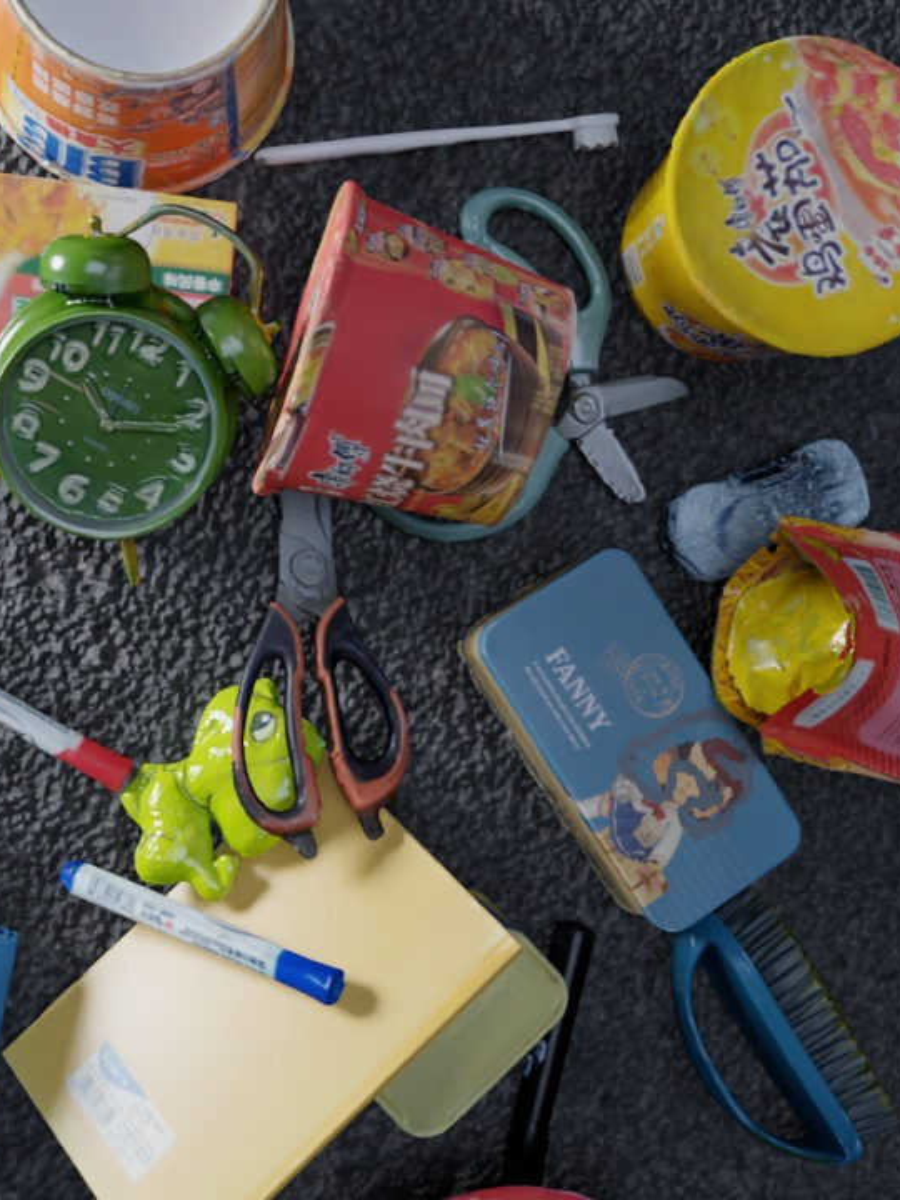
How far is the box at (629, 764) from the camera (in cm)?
72.0
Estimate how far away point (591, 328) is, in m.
0.728
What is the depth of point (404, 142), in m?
0.728
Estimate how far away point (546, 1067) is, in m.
0.726
